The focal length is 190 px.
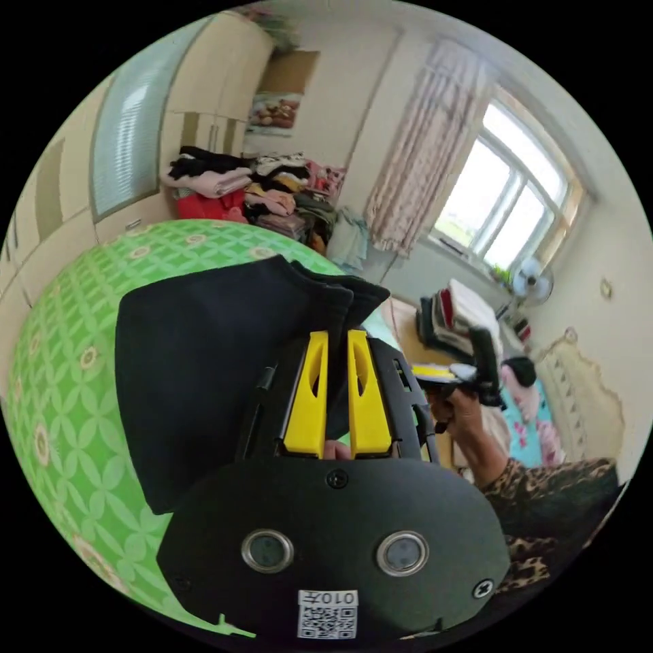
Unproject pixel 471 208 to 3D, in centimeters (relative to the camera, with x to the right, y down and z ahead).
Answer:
(162.6, -140.8, 153.5)

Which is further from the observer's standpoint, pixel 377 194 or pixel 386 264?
pixel 386 264

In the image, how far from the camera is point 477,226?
5.404 ft

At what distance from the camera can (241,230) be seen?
60.6 cm

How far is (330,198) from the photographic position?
1556mm

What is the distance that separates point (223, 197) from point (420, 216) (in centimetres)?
158.7

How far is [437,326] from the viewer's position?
97.7cm

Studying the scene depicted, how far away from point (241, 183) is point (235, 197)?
5.02 inches

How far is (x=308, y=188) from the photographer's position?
147.1 centimetres

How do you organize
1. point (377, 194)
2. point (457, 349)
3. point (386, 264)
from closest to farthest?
1. point (457, 349)
2. point (377, 194)
3. point (386, 264)

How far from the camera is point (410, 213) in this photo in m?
1.428

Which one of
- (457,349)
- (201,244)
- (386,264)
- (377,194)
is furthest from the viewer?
(386,264)

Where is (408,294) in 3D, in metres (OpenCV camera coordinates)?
(0.950, -0.442, 2.133)

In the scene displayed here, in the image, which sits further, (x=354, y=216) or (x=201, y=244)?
(x=354, y=216)

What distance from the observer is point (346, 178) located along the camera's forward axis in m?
1.413

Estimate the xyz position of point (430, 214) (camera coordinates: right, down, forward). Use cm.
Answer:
(98.4, -112.6, 147.6)

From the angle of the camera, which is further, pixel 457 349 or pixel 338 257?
pixel 338 257

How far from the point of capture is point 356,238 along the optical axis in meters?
1.495

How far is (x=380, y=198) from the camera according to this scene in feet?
4.601

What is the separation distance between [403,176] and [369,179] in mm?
312

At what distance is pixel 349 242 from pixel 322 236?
0.779 feet

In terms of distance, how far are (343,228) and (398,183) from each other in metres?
0.635

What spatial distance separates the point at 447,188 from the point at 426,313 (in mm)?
1305
